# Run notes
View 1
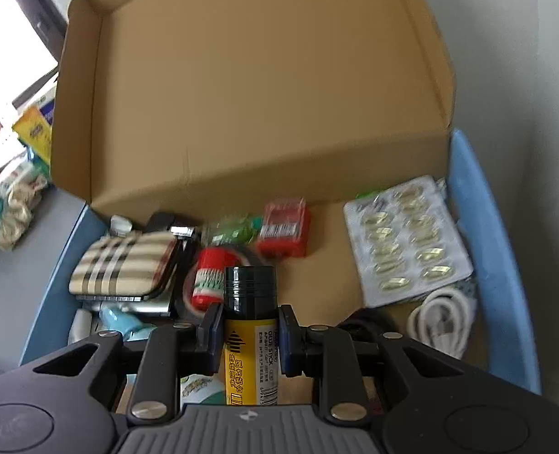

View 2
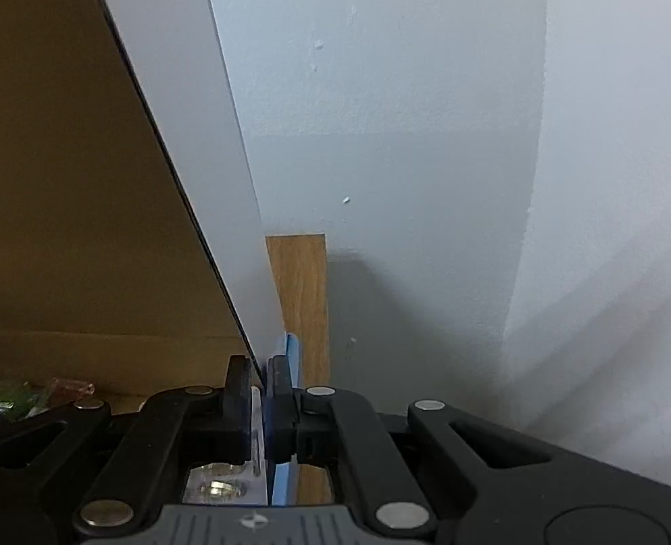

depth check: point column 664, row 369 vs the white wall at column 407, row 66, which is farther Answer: white wall at column 407, row 66
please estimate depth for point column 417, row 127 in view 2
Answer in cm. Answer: 38.4
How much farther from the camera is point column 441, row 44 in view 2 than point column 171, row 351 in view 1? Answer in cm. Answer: 27.1
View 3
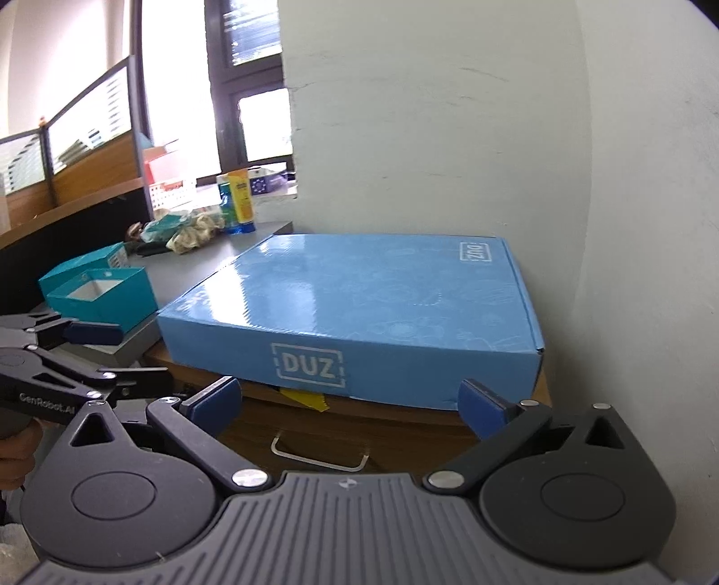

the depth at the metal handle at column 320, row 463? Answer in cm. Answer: 30.5
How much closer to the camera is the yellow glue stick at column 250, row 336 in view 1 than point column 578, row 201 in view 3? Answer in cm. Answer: 38.4
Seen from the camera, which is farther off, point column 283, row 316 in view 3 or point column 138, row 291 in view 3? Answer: point column 138, row 291 in view 3
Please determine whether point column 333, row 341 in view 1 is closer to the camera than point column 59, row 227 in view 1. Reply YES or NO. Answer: YES
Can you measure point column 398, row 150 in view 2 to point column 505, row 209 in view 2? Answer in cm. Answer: 11.3
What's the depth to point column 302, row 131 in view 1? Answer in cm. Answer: 23.6
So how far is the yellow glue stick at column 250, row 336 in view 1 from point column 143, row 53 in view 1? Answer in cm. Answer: 30.1
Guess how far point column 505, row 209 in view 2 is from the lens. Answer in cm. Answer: 42.7
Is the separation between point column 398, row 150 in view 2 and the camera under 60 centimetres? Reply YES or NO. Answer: YES
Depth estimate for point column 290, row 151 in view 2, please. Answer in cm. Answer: 39.3
